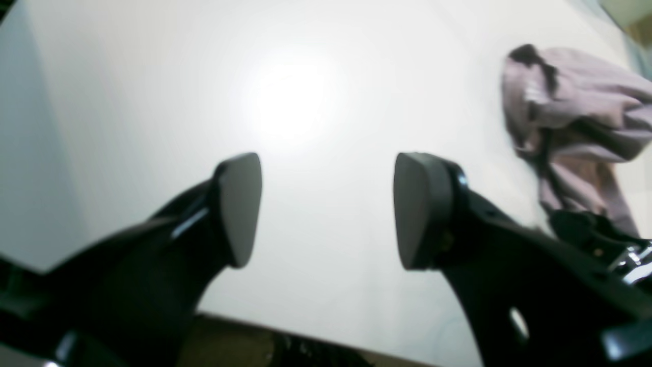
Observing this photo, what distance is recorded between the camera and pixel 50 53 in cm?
21.0

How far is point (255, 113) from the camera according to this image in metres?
0.254

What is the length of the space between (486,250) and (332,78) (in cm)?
25.3

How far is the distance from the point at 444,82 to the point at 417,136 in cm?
8.5

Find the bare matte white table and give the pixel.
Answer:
(153,102)

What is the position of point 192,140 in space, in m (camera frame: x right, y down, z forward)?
(-0.117, -0.038, 0.233)

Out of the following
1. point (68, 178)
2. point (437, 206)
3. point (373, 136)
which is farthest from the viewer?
point (373, 136)

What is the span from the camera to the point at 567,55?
399mm

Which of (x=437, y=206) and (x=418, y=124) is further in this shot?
(x=418, y=124)

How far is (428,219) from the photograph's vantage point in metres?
0.078

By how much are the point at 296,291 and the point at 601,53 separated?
0.622 metres

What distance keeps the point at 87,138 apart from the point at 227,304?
0.168 m

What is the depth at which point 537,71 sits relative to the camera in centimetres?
36.0

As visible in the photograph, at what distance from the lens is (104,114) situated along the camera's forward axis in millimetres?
215

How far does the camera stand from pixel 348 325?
0.256 m

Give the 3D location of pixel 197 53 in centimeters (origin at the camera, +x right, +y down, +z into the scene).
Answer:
(-12.0, -11.9, 24.7)

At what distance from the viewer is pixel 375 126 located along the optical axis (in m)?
0.293

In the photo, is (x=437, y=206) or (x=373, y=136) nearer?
(x=437, y=206)

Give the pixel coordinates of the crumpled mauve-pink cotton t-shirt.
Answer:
[575,122]
